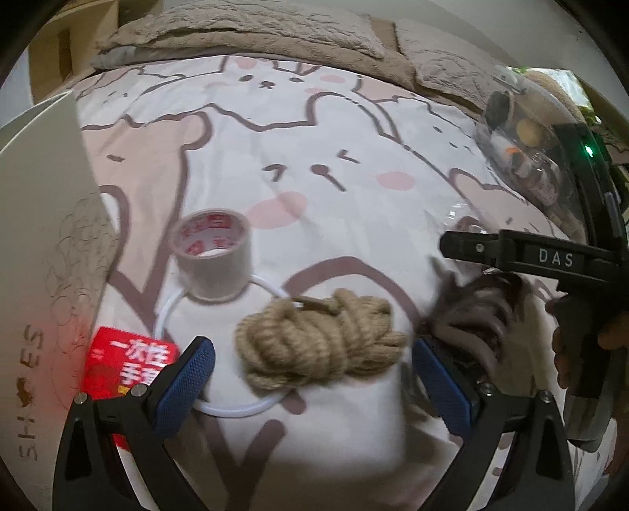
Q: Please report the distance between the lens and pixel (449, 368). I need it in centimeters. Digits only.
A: 7.8
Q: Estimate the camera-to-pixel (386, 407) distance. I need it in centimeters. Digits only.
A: 11.0
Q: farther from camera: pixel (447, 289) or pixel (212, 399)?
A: pixel (447, 289)
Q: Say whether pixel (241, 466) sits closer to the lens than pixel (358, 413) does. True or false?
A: true
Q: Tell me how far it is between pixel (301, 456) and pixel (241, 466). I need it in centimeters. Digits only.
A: 3.0
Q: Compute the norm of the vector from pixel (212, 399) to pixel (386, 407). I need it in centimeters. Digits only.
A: 9.0
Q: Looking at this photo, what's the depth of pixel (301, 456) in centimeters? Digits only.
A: 9.1
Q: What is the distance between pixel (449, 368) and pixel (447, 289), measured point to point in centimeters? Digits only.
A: 9.6
